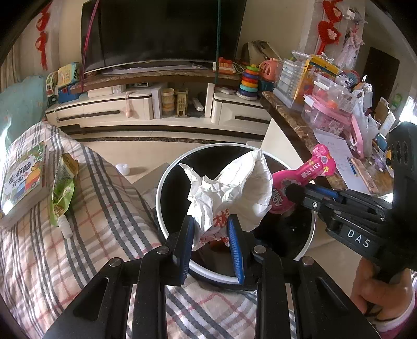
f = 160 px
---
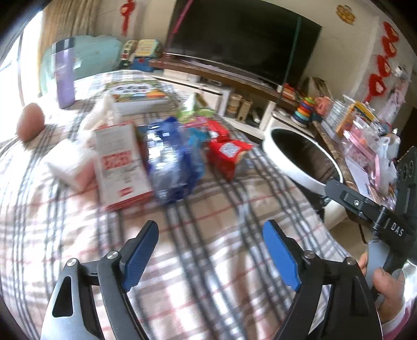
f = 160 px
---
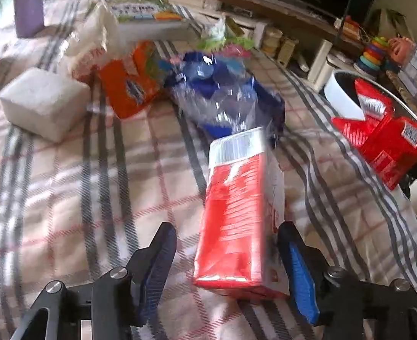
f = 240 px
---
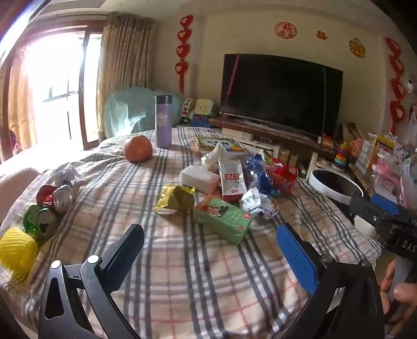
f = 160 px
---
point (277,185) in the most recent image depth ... 34 centimetres
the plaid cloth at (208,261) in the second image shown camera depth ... 14 centimetres
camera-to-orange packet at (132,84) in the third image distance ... 18 centimetres
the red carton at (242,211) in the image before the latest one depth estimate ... 10 centimetres
